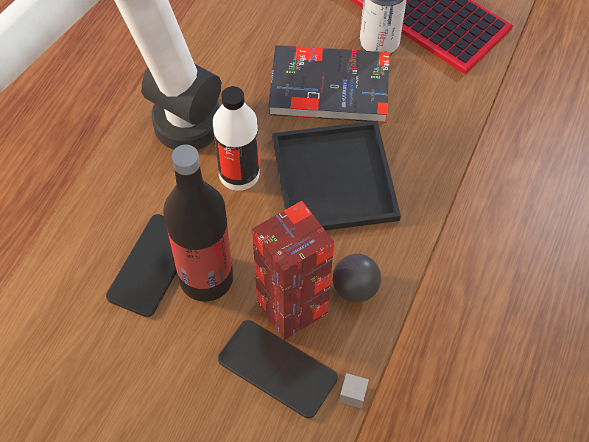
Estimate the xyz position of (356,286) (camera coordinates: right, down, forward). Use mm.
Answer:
(83, 88, 1200)

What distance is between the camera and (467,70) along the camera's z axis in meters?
1.447

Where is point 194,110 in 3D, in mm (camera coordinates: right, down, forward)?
(-143, -158, 1296)

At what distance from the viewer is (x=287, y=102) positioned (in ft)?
4.591

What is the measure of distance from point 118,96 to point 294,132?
0.997m

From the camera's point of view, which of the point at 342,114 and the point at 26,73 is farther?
the point at 26,73

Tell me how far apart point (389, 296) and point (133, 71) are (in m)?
1.270

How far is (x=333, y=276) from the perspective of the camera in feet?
4.013

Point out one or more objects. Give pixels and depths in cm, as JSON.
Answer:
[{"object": "phone", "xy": [277, 368], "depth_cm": 119.2}, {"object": "bottle", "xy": [236, 141], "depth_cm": 123.3}]

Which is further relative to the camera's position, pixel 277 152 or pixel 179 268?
pixel 277 152

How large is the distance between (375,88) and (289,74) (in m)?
0.138

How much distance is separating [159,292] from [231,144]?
0.227 metres

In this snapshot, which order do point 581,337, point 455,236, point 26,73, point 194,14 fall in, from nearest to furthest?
point 194,14 → point 581,337 → point 455,236 → point 26,73

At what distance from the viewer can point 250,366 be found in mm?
1193

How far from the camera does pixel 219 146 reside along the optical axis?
1261 millimetres

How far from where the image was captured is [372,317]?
4.064ft

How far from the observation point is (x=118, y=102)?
2.246 metres

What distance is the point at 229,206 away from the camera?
1.328 m
